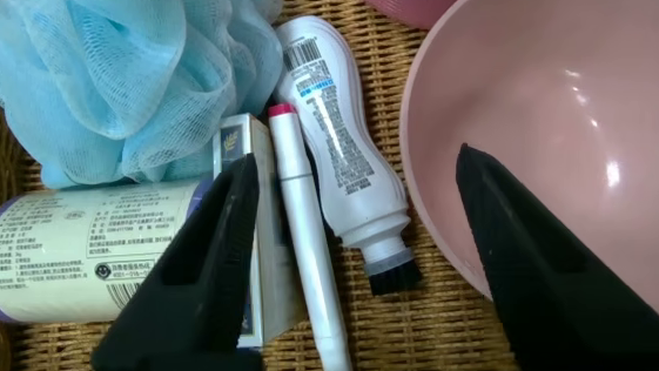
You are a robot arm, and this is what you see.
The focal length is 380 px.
- Tell me which of the point at (190,48) and the point at (394,160) is more distant from the lens.
- The point at (394,160)
- Tell me which of the point at (114,22) and the point at (589,150) is more distant from the lens.
- The point at (589,150)
- Estimate the distance from the camera to the point at (76,199). (Unit: cm)
- 17.8 cm
- What depth would a depth sensor at the camera report for the point at (342,204)? (Unit: cm)
- 18.4 cm
- How far off is the point at (653,217) from whoever took this picture? (Unit: cm)
- 17.2 cm
